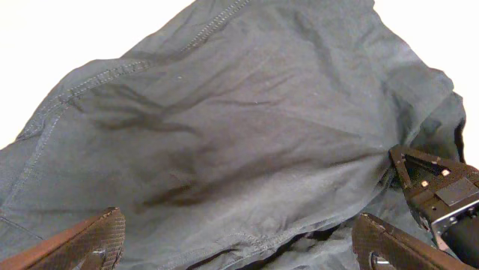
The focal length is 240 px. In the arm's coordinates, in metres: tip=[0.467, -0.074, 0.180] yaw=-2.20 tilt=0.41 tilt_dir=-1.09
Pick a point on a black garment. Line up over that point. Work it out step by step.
Black garment: pixel (223, 132)
Spot straight below the gripper: (208, 151)
Gap right in the image ≈ 0.016 m
Gap up in the image ≈ 0.020 m
Image right, in the arm's axes = (cos(yaw), sin(yaw)) = (cos(-2.20), sin(-2.20)) = (-0.589, -0.808)
Image up, in the arm's axes = (-sin(yaw), cos(yaw)) = (0.808, -0.589)
Move = gap right × image right + gap up × image up = 0.016 × (-0.589, -0.808) + 0.020 × (0.808, -0.589) = (0.007, -0.025) m
Target = tip + move = (0.467, -0.074) + (0.007, -0.025) = (0.474, -0.099) m
Distance to move = √(0.007² + (-0.025)²) = 0.026 m
Lined up before the move (within 0.02 m)? 0.026 ≥ 0.02, so no
